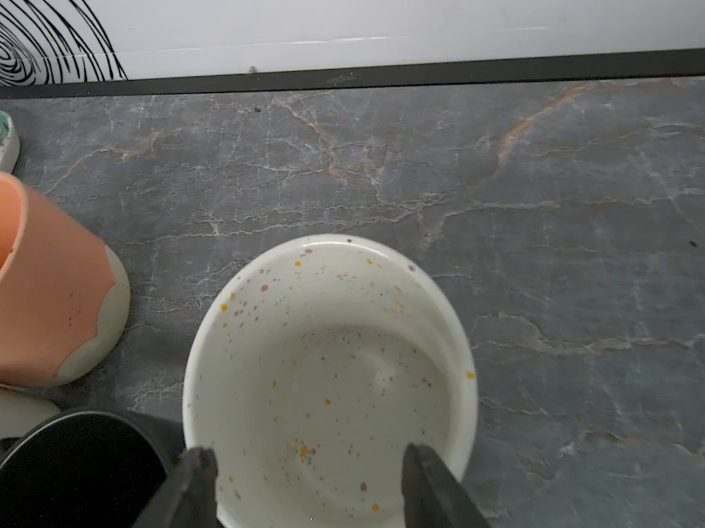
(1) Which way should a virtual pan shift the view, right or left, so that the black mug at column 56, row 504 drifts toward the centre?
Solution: left
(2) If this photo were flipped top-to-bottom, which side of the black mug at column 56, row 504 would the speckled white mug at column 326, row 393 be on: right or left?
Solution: right
